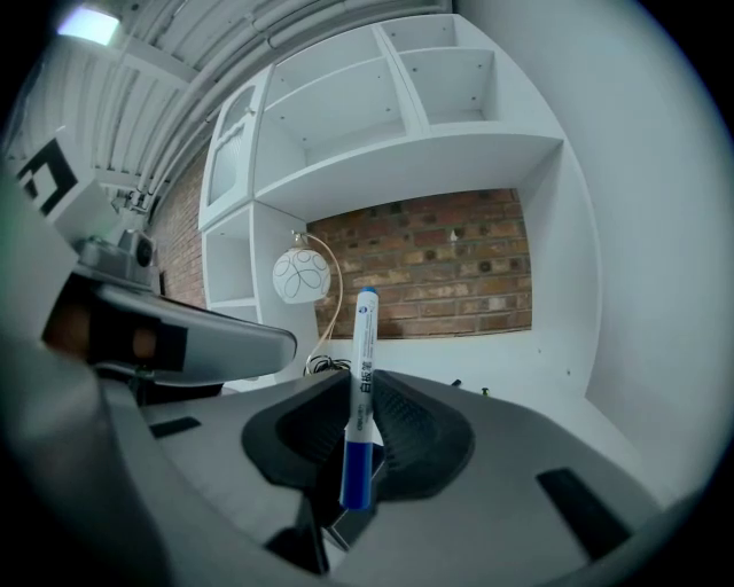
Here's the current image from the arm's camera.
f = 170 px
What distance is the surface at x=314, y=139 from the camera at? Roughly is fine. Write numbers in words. Five hundred twenty millimetres.
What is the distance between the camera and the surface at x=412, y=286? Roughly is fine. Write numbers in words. Five hundred sixty-three millimetres.
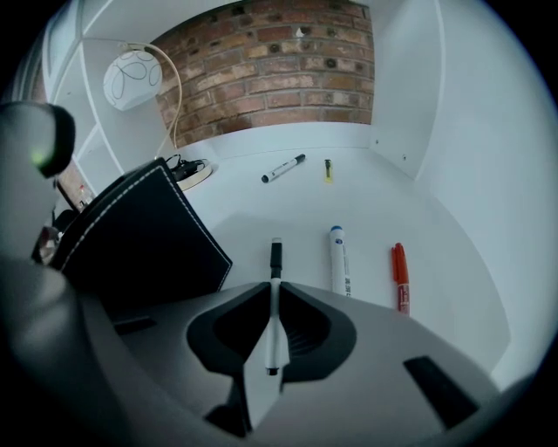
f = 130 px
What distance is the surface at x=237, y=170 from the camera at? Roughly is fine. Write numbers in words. Three hundred twenty-five millimetres.
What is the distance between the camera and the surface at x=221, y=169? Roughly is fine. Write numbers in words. Three hundred fifty millimetres.
